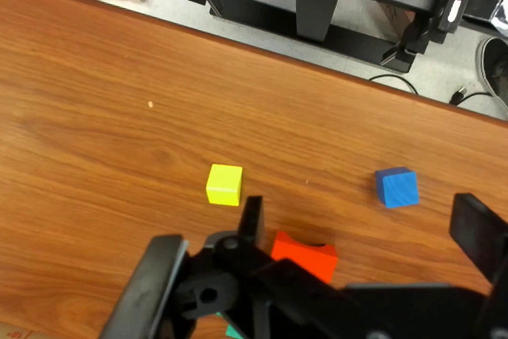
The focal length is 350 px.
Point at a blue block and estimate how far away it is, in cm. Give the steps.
Pixel: (396, 179)
Opposite edges: (394, 167), (400, 206)
Apparent size = sqrt((400 - 394)^2 + (206 - 167)^2) = 39 px
True size: about 3.5 cm
Distance = focal length * true size / apparent size = 350 * 3.5 / 39 = 31.4 cm
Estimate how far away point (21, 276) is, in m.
0.36
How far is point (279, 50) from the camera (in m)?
1.07
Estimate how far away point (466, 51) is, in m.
1.07
